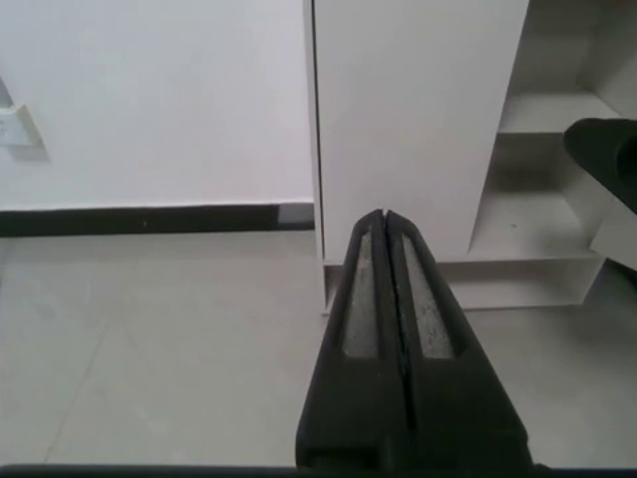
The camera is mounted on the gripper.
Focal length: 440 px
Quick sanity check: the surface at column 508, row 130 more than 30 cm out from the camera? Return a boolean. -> true
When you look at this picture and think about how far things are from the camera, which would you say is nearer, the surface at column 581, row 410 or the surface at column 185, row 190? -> the surface at column 581, row 410
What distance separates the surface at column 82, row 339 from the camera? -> 70 cm
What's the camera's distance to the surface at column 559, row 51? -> 65 cm
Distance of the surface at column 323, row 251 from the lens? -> 61 cm
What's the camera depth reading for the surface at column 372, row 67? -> 45 cm
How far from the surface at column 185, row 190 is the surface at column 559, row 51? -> 67 cm
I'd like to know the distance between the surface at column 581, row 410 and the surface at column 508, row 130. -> 41 cm
